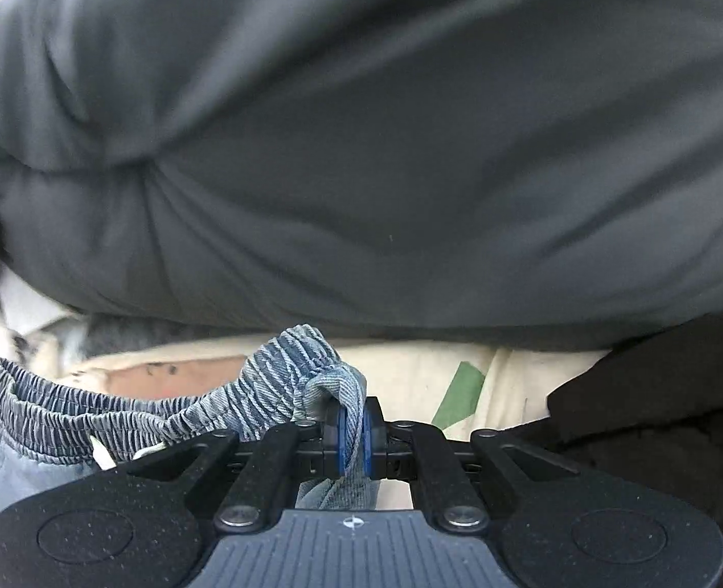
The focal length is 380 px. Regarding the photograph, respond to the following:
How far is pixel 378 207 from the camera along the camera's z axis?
0.214 metres

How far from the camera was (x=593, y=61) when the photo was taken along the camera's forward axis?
123 millimetres

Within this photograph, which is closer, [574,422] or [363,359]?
[574,422]

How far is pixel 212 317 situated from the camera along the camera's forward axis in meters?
0.328

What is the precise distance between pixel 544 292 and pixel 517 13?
0.150 metres

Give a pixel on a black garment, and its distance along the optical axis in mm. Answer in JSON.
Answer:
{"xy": [666, 413], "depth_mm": 167}

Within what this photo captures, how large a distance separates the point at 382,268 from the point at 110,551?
0.222 metres

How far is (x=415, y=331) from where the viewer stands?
0.293 m

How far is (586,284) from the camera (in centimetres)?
18.6

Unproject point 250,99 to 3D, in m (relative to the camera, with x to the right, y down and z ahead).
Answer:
(-0.059, -0.106, 0.182)

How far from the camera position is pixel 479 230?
0.204 m

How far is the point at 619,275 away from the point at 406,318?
5.95 inches

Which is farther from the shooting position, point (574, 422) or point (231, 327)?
point (231, 327)

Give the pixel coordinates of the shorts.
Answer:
(153, 419)

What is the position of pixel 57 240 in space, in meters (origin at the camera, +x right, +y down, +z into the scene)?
(-0.314, -0.060, 0.302)

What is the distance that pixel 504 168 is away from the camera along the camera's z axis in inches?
6.88

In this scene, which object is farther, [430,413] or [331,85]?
[430,413]

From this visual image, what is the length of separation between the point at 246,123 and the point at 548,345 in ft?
0.779

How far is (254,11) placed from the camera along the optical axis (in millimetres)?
147
